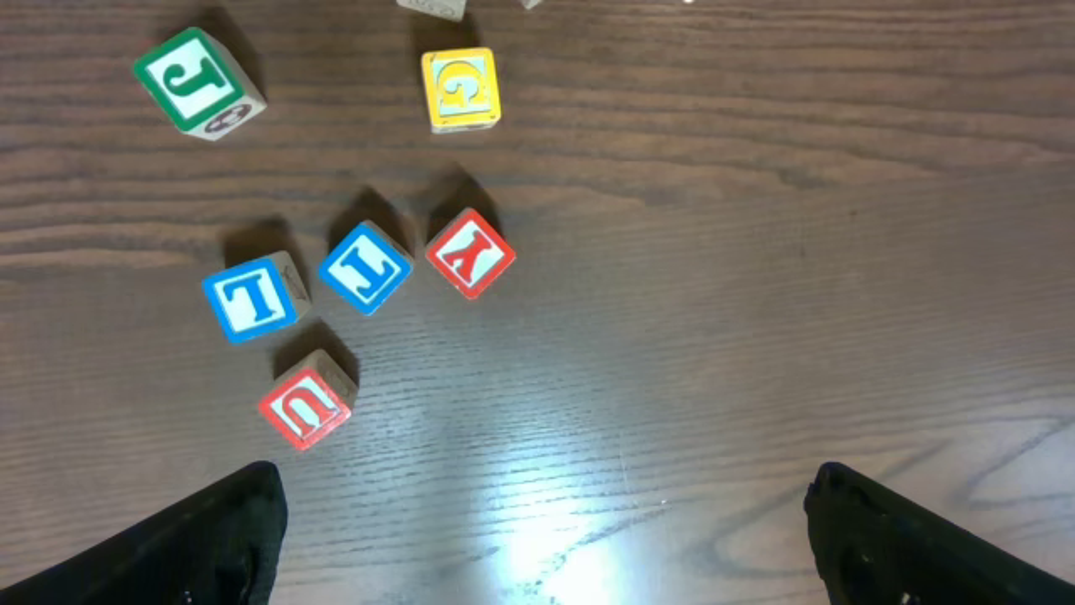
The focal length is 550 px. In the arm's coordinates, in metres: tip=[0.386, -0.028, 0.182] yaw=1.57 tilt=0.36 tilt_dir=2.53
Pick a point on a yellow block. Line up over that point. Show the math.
Yellow block: pixel (457, 69)
Spot straight below the gripper: (460, 308)
Gap right in the image ≈ -0.002 m
Gap up in the image ≈ 0.108 m
Image right, in the arm's axes = (cos(yaw), sin(yaw)) = (cos(1.57), sin(1.57)) = (0.001, 1.000)
Image up, in the arm's axes = (-sin(yaw), cos(yaw)) = (-1.000, 0.001)
Move = gap right · image right + gap up · image up = -0.002 · (0.001, 1.000) + 0.108 · (-1.000, 0.001) = (-0.108, -0.002) m
Goal = tip + move = (0.386, -0.028) + (-0.108, -0.002) = (0.278, -0.030) m
Distance to move = √((-0.108)² + (-0.002)²) = 0.108 m
Already lined up (within 0.02 m)? 0.108 ≥ 0.02, so no
